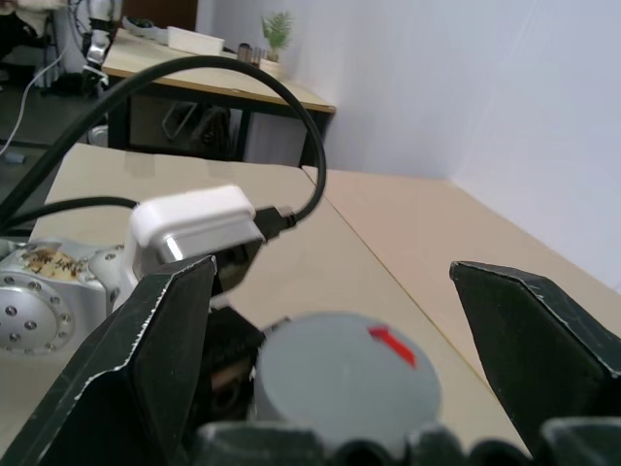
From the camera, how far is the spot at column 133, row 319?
approx. 6.5 centimetres

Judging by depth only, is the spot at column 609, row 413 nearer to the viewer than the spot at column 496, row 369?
yes

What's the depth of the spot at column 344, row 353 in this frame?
approx. 10.5 centimetres

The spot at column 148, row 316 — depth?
approx. 6.5 centimetres

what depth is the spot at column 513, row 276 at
approx. 7.8 centimetres

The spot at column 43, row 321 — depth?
approx. 19.7 centimetres

